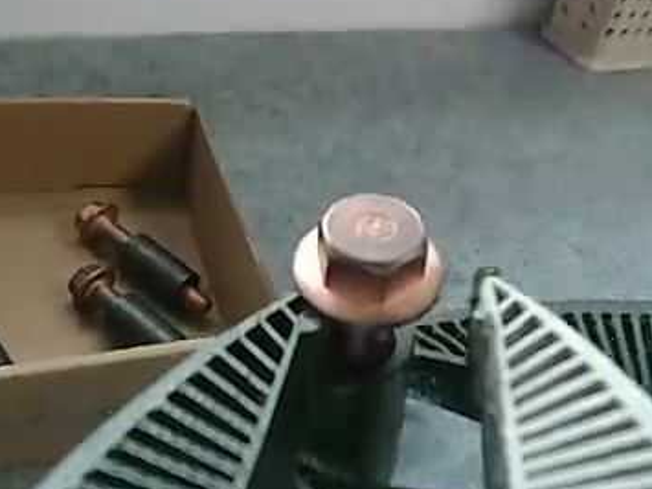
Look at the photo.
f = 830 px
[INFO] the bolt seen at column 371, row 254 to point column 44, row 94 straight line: 397 millimetres
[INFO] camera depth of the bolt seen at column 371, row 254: 114 millimetres
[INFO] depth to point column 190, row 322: 366 millimetres
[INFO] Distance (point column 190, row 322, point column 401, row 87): 268 millimetres
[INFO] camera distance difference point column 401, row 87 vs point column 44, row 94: 98 millimetres
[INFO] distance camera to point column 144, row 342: 336 millimetres
